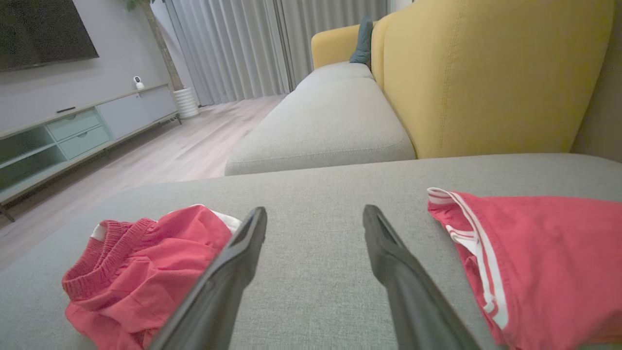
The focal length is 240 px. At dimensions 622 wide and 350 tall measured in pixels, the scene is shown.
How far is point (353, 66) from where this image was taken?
6.901 ft

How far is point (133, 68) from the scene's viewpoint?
8.969 ft

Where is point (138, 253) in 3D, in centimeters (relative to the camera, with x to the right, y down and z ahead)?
(-20.0, 6.8, 27.1)

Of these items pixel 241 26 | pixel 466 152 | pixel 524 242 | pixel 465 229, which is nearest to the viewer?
pixel 524 242

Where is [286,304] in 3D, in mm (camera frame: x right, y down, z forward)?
(-24, 107, 232)

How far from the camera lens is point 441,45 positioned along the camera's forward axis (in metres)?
0.467

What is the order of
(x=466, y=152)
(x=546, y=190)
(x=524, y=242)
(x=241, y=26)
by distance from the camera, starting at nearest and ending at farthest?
(x=524, y=242) → (x=546, y=190) → (x=466, y=152) → (x=241, y=26)

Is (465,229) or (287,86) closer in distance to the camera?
(465,229)

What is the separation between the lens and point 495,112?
18.61 inches

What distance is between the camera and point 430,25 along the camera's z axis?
51.1cm

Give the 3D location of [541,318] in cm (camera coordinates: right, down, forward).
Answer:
(16.0, 8.7, 15.8)

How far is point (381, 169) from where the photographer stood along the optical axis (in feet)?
1.419

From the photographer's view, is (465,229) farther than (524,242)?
Yes

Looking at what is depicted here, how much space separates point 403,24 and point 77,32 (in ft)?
9.631

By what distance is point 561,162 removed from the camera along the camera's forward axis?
14.72 inches

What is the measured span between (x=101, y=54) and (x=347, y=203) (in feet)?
10.988

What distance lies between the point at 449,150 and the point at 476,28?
0.783ft

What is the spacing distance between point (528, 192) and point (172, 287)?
0.436 meters

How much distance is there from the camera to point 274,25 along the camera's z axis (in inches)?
126.22

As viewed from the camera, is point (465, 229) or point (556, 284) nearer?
point (556, 284)

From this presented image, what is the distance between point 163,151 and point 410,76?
2169 mm

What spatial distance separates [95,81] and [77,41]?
0.366 m

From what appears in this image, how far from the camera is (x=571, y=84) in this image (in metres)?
0.426
